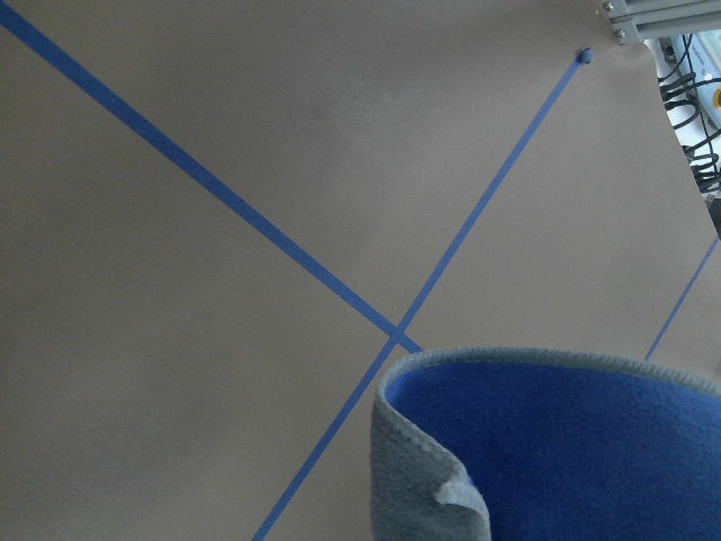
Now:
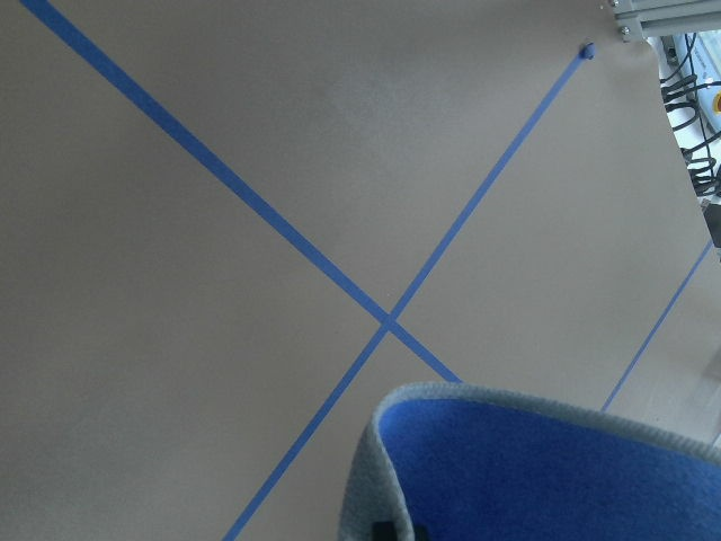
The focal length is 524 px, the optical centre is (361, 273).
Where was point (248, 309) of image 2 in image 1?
[256, 329]
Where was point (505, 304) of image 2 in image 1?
[512, 312]
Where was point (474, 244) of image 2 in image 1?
[479, 253]
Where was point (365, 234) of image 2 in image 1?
[370, 249]
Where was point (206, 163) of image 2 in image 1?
[210, 188]
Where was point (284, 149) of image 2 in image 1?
[286, 169]
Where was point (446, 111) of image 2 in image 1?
[446, 123]
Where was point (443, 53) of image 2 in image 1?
[440, 66]
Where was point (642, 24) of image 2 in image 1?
[638, 26]
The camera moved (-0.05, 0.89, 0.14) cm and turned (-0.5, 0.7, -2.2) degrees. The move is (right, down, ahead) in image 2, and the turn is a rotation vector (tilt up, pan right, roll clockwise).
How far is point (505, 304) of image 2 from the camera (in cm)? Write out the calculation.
Match in image 1: (512, 312)
Lens distortion: small
With the camera's turn undone = (512, 312) rotated by (0.5, -0.7, 2.2) degrees = (503, 313)
Disparity in y = 313 - 304 = 9 px, too small to triangulate
Depth by eye ~ 58.3 cm
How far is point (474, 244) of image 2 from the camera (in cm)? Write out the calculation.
Match in image 1: (479, 253)
Lens distortion: small
With the camera's turn undone = (479, 253) rotated by (0.5, -0.7, 2.2) degrees = (473, 253)
Disparity in y = 253 - 244 = 9 px, too small to triangulate
Depth by eye ~ 53.1 cm
